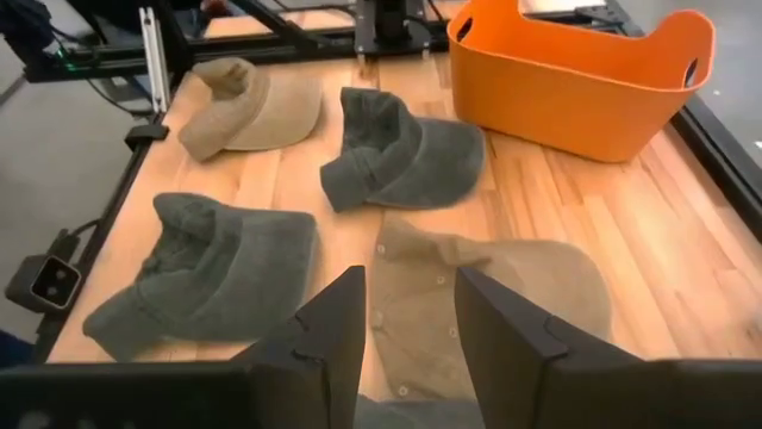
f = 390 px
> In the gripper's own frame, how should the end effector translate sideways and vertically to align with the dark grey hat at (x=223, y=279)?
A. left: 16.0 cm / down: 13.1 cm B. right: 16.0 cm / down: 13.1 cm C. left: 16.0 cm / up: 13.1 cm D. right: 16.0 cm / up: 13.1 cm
A
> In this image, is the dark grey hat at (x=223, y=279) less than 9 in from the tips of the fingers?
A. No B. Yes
A
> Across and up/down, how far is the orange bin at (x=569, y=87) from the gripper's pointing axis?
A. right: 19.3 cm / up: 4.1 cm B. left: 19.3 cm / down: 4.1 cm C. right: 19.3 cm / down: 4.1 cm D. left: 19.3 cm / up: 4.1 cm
A
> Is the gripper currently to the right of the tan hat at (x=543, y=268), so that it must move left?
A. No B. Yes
A
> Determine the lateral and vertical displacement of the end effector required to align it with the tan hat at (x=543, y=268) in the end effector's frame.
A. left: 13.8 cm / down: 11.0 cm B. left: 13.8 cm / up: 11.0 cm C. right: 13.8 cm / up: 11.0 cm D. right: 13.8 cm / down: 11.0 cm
D
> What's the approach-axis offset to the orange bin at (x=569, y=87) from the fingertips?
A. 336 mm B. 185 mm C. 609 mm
A
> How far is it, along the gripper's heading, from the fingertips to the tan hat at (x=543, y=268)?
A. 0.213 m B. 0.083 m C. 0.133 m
A
